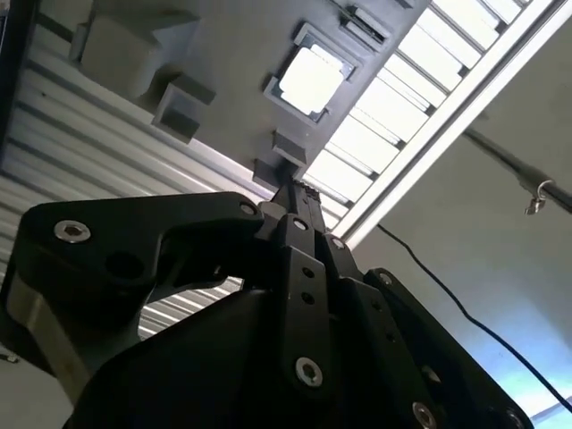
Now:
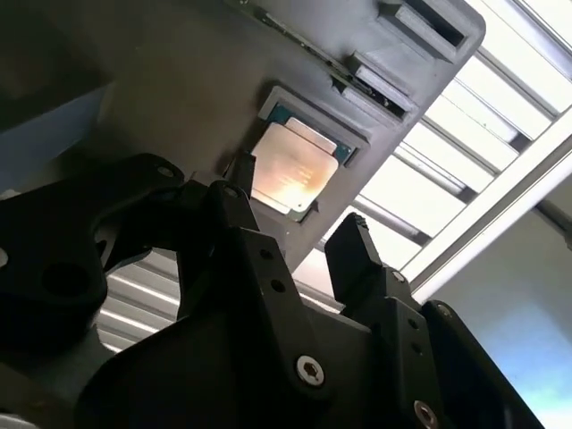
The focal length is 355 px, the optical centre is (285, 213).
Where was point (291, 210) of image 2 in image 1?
[312, 112]
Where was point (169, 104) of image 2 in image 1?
[235, 36]
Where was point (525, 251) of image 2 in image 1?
[505, 228]
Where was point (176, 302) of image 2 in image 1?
hidden
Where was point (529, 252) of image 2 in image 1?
[509, 229]
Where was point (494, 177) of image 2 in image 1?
[446, 96]
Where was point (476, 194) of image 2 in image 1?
[435, 109]
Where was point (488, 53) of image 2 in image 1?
[438, 6]
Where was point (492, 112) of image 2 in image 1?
[443, 47]
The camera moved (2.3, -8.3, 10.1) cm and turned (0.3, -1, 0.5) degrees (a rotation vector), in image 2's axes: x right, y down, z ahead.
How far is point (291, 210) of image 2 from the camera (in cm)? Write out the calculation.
Same point in image 1: (312, 112)
Lens distortion: small
Without the rotation = (312, 112) rotated by (-0.3, 1, -0.5) degrees = (317, 114)
Shift in y = 114 - 210 = -96 px
Pixels from centre = 114 - 213 = -99 px
Depth = (focal length * move down - pixels from centre * move ahead) / shift = (355 * (-8.3) - (-99) * 10.1) / (-96) = (-2946.5 - (-999.9)) / (-96) = -1946.6 / (-96) = 20.3 cm
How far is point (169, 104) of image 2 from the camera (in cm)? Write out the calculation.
Same point in image 1: (235, 36)
Lens distortion: small
Without the rotation = (235, 36) rotated by (-0.3, 1, -0.5) degrees = (240, 39)
Shift in x = 240 - 169 = 71 px
Pixels from centre = 240 - 285 = -45 px
Depth = (focal length * move right - pixels from centre * move ahead) / shift = (355 * 2.3 - (-45) * 10.1) / 71 = (816.5 - (-454.5)) / 71 = 1271 / 71 = 17.9 cm
